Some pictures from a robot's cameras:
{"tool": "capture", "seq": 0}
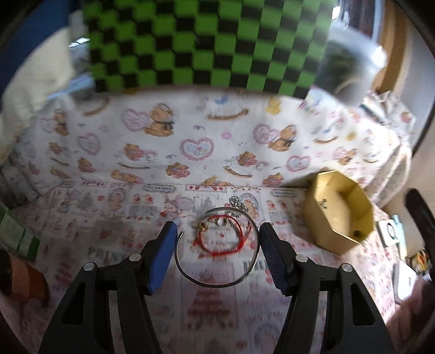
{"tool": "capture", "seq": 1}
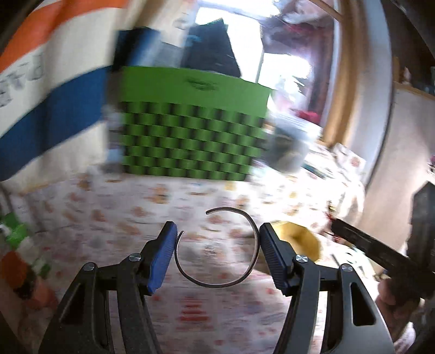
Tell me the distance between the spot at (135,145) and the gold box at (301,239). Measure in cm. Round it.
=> 37 cm
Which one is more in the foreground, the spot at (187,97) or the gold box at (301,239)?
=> the spot at (187,97)
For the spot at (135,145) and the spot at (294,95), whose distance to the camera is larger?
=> the spot at (294,95)
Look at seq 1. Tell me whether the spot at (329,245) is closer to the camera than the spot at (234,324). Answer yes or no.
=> no
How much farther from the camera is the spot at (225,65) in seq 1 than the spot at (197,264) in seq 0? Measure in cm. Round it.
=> 31 cm
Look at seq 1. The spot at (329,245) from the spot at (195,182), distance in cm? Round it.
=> 37 cm
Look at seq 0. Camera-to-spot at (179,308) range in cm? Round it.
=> 13 cm
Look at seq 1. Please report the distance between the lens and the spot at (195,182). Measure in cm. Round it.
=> 24 cm
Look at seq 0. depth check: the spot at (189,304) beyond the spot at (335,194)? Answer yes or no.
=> no
